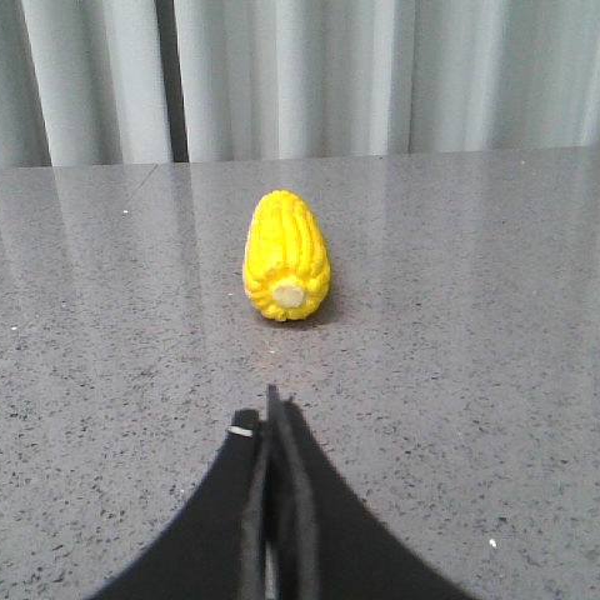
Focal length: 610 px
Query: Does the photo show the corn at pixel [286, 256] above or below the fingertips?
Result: above
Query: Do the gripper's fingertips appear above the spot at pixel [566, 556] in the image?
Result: yes
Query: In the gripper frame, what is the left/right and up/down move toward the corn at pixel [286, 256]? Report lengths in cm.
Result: 1.1 centimeters right, 3.6 centimeters down
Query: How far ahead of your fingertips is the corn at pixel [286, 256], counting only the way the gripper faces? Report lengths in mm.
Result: 233 millimeters
